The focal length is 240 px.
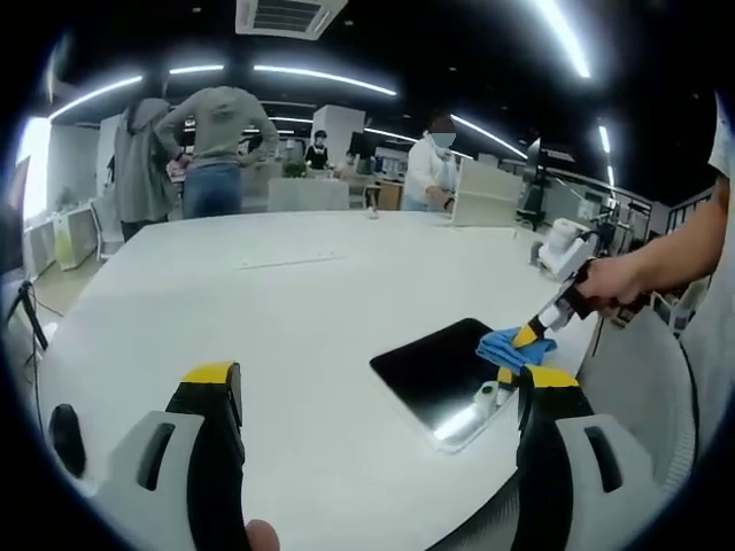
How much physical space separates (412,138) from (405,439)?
6.235 metres

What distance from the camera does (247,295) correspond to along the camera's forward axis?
47.1 centimetres

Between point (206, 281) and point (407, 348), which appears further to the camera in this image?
point (206, 281)

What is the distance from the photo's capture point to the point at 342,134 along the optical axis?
454.2cm

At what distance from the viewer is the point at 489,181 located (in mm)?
1316

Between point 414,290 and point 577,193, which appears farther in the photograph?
point 577,193

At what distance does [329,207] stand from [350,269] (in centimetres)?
78.2

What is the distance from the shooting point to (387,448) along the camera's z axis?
207 millimetres

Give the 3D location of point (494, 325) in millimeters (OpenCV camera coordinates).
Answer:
(241, 99, 444)

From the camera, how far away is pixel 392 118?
486.7 centimetres

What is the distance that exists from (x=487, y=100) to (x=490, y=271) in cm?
470.7

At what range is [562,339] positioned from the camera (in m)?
0.403

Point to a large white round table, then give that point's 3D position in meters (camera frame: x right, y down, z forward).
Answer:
[288, 300], at (-0.178, 0.048, 0.477)

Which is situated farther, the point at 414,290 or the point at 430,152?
the point at 430,152

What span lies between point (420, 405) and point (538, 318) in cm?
20.1

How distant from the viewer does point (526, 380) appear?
0.090 meters

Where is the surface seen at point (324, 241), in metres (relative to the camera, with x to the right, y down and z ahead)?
(-0.187, -0.128, 0.874)

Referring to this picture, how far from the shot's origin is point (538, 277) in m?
0.767
